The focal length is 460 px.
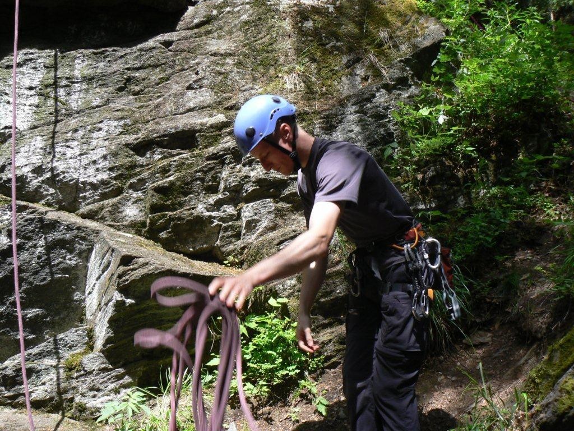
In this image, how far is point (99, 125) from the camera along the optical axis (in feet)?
17.6

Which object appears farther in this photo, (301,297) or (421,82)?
(421,82)

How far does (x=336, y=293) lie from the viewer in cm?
441

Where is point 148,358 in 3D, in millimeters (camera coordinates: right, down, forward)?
(-1225, 1270, 4074)

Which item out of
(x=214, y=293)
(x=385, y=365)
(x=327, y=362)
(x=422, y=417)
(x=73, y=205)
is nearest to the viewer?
(x=214, y=293)

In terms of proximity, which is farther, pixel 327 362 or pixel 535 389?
pixel 327 362

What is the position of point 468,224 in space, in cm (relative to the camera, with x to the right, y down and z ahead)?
(185, 9, 468)

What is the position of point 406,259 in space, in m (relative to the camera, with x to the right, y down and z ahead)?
(0.69, 0.25, 2.65)

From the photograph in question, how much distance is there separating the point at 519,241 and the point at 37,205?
4.92 metres

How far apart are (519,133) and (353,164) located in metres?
3.84

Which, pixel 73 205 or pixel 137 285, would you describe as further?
pixel 73 205

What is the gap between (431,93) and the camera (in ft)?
18.7

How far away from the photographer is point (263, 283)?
1.84 metres

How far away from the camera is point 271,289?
4441mm

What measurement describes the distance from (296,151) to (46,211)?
3.21m

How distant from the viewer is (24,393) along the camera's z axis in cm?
392

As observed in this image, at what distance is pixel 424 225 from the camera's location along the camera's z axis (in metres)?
4.84

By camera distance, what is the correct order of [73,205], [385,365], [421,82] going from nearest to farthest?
[385,365], [73,205], [421,82]

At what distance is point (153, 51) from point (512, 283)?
17.1 ft

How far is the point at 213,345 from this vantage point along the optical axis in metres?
4.27

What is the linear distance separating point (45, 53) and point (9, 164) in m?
1.99

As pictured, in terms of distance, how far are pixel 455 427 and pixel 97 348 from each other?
2973mm

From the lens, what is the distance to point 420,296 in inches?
103
